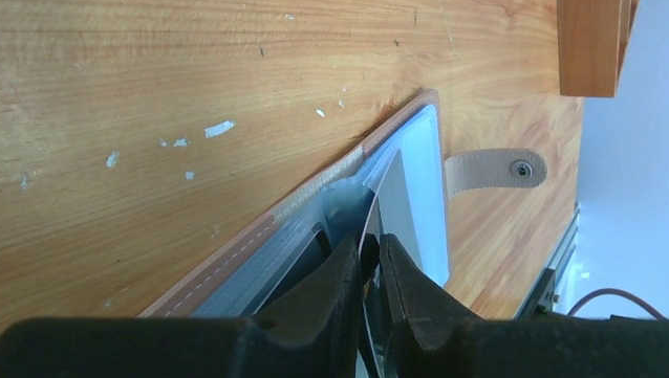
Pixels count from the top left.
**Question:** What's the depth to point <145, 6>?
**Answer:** The depth at point <145, 6> is 3.6 in.

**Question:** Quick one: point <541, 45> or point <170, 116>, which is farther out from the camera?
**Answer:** Given point <170, 116> and point <541, 45>, the farther one from the lens is point <541, 45>.

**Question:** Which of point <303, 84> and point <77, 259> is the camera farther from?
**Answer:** Of point <303, 84> and point <77, 259>, the one with the larger depth is point <303, 84>.

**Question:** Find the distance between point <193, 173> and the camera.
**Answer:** The depth at point <193, 173> is 4.2 in.

